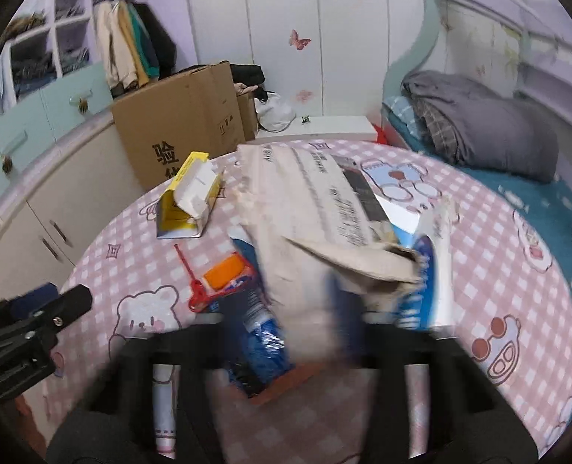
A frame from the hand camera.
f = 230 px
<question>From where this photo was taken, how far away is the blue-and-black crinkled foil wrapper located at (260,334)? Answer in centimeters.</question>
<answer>11.7</answer>
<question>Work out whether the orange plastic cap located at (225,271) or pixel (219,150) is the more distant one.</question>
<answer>pixel (219,150)</answer>
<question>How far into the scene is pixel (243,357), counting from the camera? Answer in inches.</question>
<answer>4.4</answer>
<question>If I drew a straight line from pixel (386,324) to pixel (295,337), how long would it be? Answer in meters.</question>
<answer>0.047</answer>
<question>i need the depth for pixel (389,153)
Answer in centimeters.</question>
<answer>27.2</answer>
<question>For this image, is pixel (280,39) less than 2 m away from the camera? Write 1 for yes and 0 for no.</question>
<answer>1</answer>
